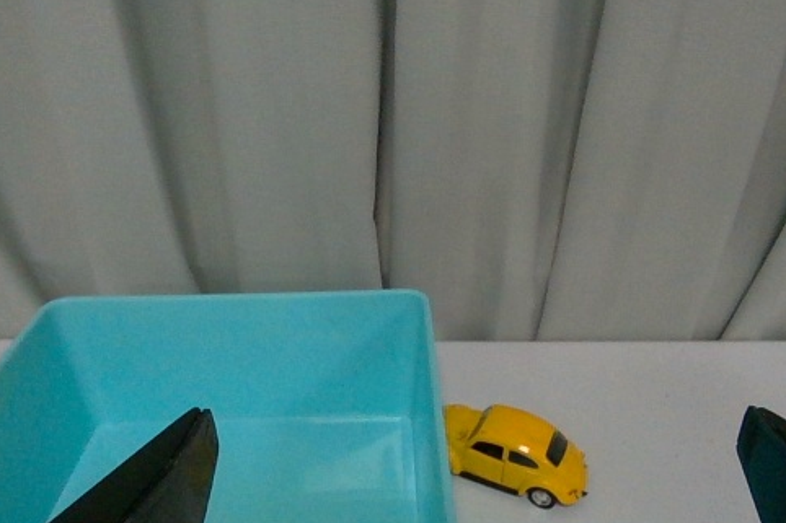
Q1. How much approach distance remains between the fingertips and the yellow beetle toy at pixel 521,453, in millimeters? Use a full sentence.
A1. The remaining forward travel before the fingers are even with the yellow beetle toy at pixel 521,453 is 205 millimeters.

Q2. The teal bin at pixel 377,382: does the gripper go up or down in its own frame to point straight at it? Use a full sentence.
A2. In the gripper's frame, pointing straight at the teal bin at pixel 377,382 requires the gripper to move down.

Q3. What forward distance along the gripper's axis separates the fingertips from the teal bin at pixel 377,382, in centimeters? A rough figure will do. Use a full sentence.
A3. Along the gripper's pointing direction, the teal bin at pixel 377,382 lies ahead of the fingertips by 27 centimeters.

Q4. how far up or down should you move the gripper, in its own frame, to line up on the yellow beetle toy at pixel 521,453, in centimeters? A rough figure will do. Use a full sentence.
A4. For the arm to point straight at the yellow beetle toy at pixel 521,453, its up/down shift in the gripper frame is 22 centimeters down.

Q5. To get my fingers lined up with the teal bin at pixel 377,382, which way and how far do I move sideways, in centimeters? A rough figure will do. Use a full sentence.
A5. The left-right offset of the teal bin at pixel 377,382 with respect to the end effector is 3 centimeters left.

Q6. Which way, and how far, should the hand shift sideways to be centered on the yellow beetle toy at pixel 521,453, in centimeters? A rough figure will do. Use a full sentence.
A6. Taken left-right from the claw, the yellow beetle toy at pixel 521,453 is located 6 centimeters right.

